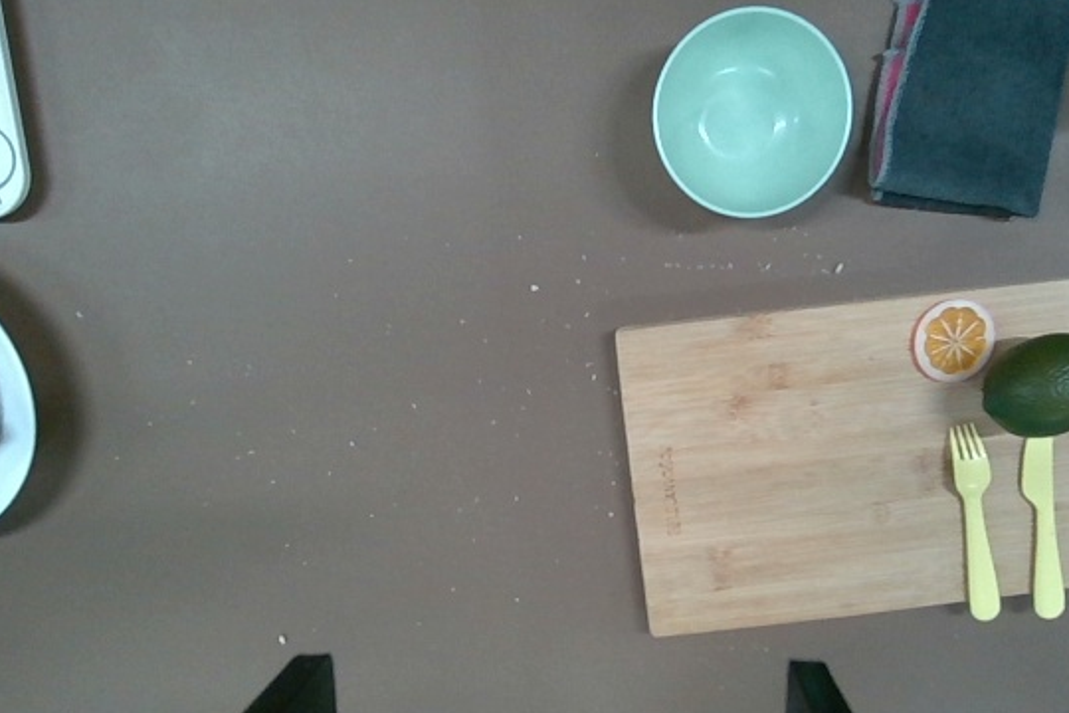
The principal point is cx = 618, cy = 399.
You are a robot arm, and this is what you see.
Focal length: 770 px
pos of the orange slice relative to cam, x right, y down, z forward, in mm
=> (232, -44, 526)
